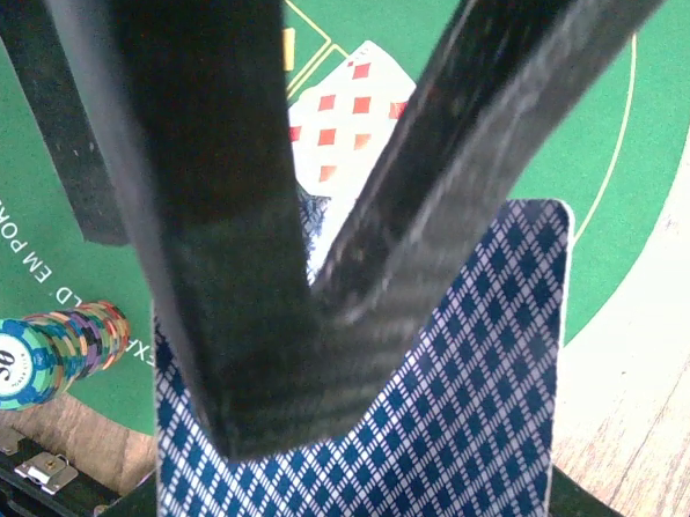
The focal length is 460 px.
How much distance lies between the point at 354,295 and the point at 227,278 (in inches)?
0.49

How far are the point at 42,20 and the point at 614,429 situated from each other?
0.317 m

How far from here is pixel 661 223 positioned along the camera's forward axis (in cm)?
25.7

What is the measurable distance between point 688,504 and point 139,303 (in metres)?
0.351

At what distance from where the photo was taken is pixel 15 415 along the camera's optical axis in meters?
0.290

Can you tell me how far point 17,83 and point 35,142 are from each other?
3.7 cm

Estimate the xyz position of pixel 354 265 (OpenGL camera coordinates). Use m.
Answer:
(0.001, -0.001, -0.042)

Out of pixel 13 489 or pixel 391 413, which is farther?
pixel 13 489

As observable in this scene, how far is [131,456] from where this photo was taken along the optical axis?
0.285 metres

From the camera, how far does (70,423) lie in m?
0.287

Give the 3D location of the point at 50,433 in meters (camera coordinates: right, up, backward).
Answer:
(-0.188, -0.112, -0.288)

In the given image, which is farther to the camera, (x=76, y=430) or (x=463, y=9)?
(x=76, y=430)

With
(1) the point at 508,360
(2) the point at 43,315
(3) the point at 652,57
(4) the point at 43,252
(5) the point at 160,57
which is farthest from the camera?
(4) the point at 43,252

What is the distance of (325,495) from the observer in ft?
0.201

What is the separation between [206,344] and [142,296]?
0.269 metres

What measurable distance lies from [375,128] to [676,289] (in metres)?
0.198

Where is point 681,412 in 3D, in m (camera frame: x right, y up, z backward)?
(0.198, -0.091, -0.260)

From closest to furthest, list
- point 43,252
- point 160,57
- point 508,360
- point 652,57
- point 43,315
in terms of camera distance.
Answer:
point 160,57
point 508,360
point 43,315
point 652,57
point 43,252

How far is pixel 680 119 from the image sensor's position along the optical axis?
252 mm

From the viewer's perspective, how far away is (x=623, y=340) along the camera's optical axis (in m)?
0.261

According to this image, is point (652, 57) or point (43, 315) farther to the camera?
point (652, 57)

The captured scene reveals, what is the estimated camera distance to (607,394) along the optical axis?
262 mm

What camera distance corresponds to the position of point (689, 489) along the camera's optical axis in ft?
0.856
